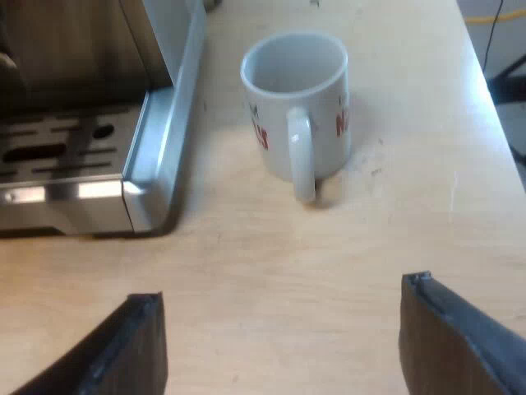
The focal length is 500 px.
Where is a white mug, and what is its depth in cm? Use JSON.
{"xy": [294, 74], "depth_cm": 42.9}
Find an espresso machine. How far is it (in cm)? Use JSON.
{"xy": [99, 73], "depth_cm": 44.8}
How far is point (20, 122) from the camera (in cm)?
44.6
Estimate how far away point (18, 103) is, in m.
0.465
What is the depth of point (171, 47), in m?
0.462
